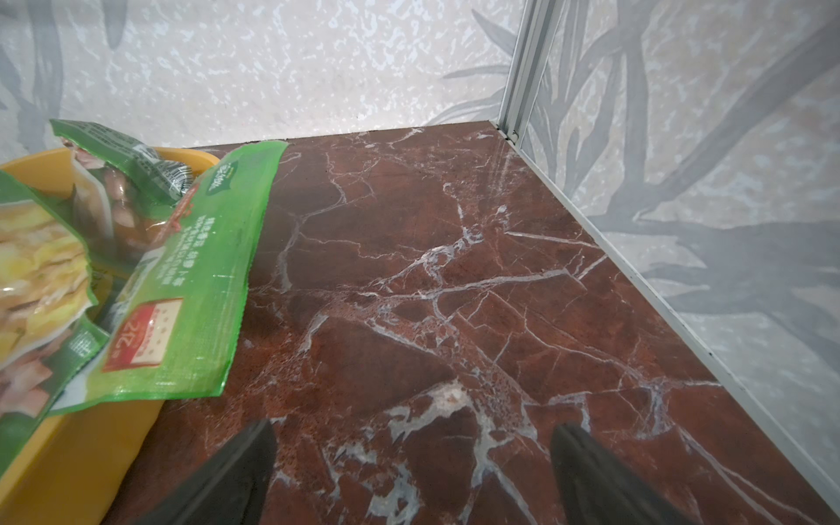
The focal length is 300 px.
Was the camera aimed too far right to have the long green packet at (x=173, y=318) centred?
Yes.
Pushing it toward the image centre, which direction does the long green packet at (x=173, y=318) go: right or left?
Right.
